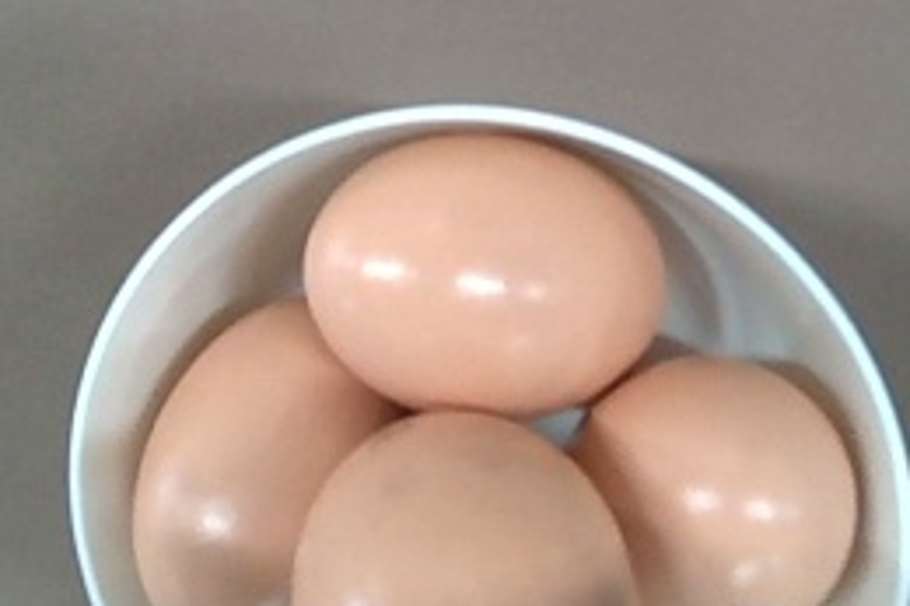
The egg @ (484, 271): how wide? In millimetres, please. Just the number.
51

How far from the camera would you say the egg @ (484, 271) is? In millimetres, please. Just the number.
184

